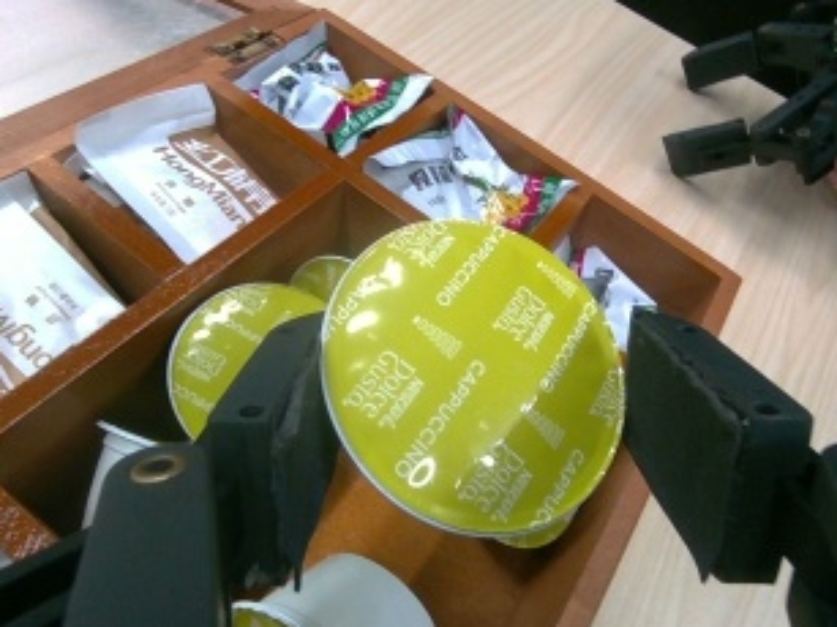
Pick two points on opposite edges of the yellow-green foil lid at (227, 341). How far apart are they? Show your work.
Actual span: about 4.2 cm
Edges: (171, 397), (281, 288)
Span in the image = sqrt((281 - 171)^2 + (397 - 288)^2) = 155 px
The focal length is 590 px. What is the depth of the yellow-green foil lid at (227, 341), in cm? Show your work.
Distance = focal length * actual span / span in the image = 590 * 4.2 / 155 = 16.0 cm
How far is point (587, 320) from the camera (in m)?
0.10
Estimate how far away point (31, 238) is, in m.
0.16
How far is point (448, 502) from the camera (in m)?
0.09
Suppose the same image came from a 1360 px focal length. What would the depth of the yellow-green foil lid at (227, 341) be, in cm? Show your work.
Distance = focal length * actual span / span in the image = 1360 * 4.2 / 155 = 36.9 cm
